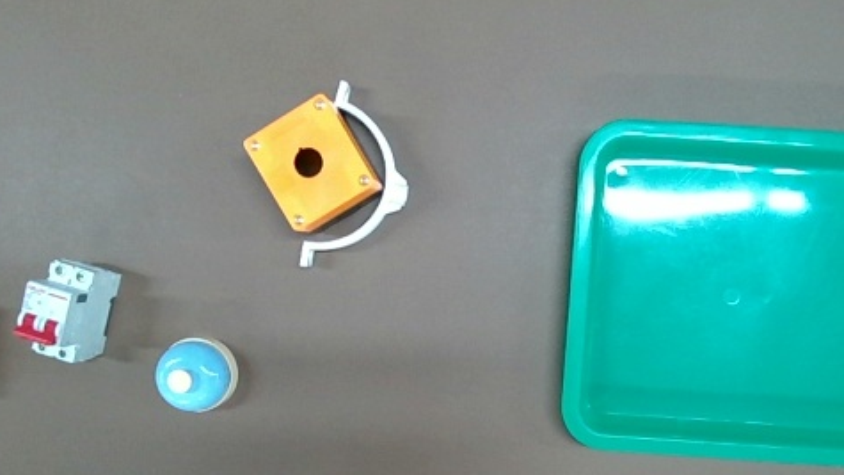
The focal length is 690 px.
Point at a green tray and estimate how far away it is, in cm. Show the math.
Location: (780, 292)
Edge pixels: (774, 459), (795, 130)
Apparent size = √((795 - 774)² + (459 - 130)²) = 330 px
Physical size ≈ 26.1 cm
Depth = focal length × physical size / apparent size = 690 × 26.1 / 330 = 54.6 cm
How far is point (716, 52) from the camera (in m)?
0.548
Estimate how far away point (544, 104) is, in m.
0.558
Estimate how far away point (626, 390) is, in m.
0.581
